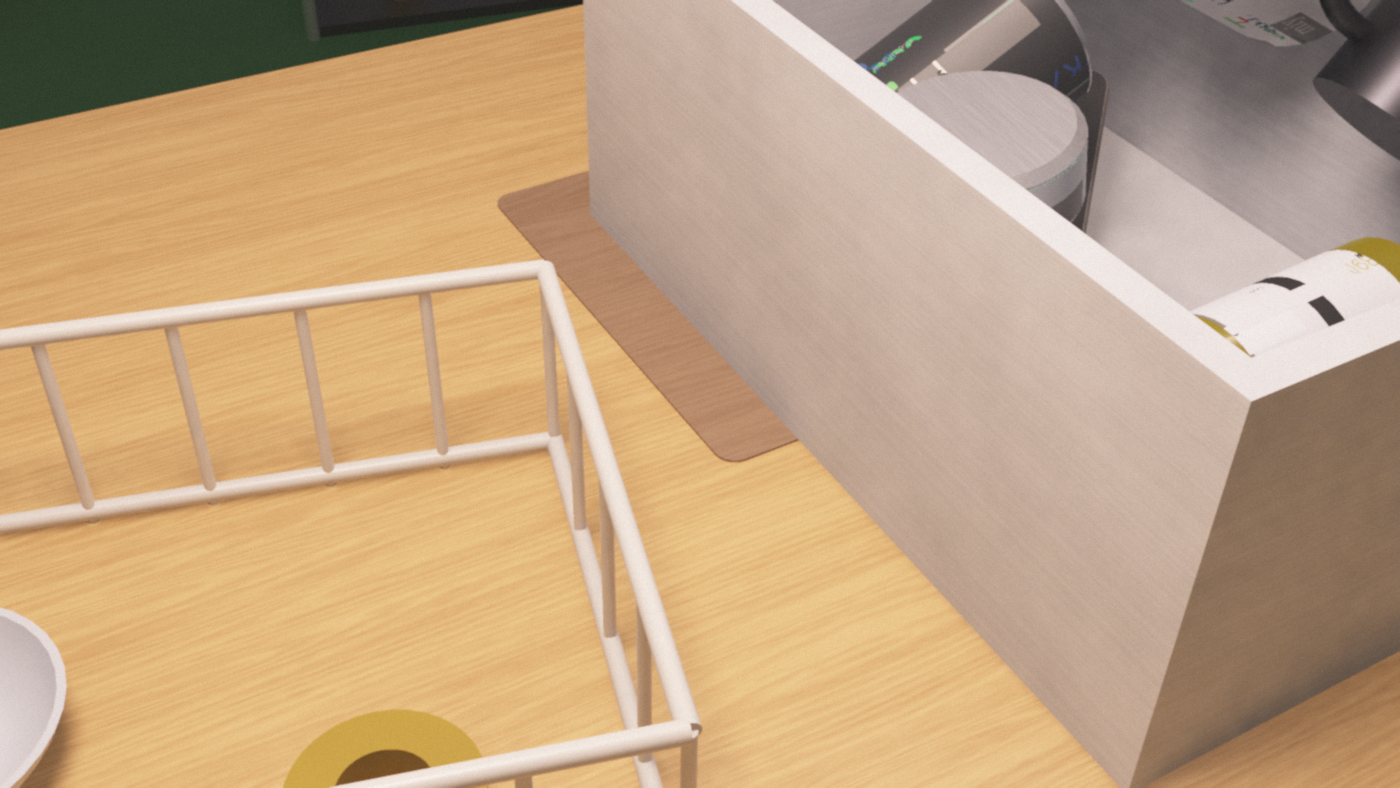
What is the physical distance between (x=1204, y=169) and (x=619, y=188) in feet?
0.995

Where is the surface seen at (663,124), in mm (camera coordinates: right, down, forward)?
(-16, -117, 674)

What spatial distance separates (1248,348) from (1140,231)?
10.58 inches

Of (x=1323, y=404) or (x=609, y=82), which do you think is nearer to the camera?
(x=1323, y=404)

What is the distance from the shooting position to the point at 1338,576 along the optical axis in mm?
501

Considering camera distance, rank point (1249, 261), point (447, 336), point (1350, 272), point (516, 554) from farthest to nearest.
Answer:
point (1249, 261), point (447, 336), point (516, 554), point (1350, 272)

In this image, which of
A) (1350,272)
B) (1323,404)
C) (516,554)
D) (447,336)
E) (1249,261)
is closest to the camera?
(1323,404)

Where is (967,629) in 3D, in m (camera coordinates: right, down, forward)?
(0.099, 0.087, 0.573)

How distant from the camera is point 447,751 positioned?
19.79 inches

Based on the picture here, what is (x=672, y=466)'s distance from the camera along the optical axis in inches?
25.16

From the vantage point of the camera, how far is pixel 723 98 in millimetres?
617

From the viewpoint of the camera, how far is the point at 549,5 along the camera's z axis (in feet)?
7.688

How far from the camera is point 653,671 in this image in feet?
1.820

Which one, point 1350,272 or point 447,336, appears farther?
point 447,336

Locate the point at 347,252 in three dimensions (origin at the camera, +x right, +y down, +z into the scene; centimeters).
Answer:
(-17.1, -6.9, 75.5)

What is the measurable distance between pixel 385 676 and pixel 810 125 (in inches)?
9.83

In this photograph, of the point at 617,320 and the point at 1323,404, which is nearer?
the point at 1323,404

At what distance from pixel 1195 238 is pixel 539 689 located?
0.416 m

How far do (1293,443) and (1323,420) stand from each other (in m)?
0.011

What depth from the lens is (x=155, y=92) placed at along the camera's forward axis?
212.5 cm

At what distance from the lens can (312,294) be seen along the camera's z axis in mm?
568

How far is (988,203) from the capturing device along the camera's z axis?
1.585 ft

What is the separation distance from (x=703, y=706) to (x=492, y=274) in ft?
0.581
